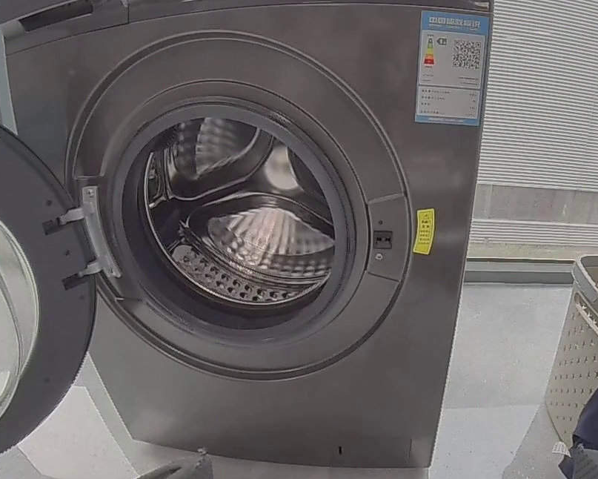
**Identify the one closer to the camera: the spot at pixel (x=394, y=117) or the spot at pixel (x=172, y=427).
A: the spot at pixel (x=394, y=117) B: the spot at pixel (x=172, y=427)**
A

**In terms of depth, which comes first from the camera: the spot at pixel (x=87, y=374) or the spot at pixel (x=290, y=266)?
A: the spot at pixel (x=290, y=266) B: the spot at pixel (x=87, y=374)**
A

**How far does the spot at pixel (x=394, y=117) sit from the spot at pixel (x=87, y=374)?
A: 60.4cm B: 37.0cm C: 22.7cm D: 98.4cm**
D

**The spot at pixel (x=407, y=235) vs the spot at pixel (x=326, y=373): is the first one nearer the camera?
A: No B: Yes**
B

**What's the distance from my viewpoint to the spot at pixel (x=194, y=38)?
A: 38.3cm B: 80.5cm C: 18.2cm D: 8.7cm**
A

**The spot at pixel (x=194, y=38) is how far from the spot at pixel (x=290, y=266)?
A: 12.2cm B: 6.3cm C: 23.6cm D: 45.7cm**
D

